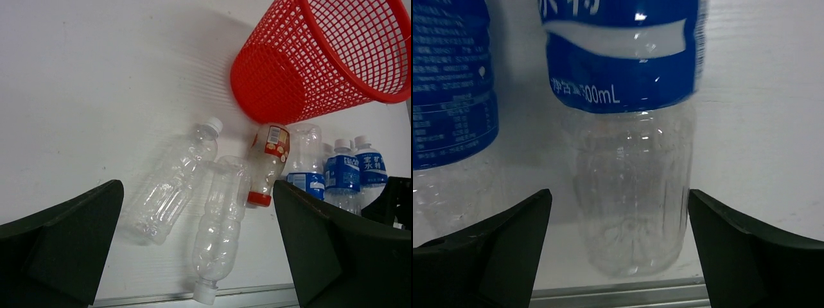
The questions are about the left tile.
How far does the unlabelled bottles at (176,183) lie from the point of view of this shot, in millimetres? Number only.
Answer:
380
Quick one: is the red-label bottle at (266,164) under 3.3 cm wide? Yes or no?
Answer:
No
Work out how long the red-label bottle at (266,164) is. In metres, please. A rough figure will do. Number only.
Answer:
0.15
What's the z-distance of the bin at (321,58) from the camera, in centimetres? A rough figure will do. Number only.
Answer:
32
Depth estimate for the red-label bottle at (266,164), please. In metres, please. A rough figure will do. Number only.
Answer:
0.43
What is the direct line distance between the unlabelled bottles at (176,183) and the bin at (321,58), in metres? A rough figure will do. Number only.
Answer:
0.27
